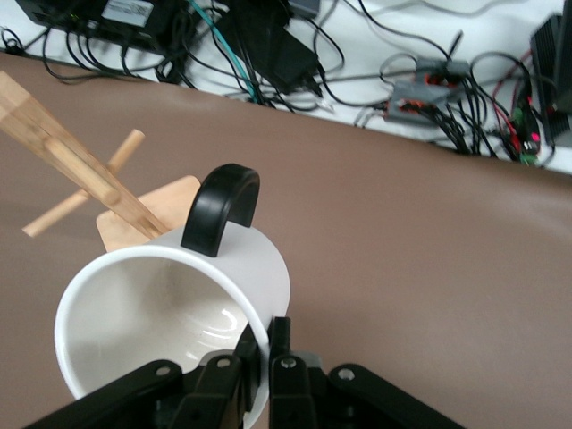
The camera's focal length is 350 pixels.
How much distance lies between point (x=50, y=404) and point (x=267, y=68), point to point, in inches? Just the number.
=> 22.7
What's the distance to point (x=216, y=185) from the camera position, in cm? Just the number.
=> 14.1
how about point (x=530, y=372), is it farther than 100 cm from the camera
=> no
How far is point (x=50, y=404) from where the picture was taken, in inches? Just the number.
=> 17.3
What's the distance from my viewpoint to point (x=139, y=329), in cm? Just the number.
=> 18.7
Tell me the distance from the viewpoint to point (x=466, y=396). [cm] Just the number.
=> 47.2
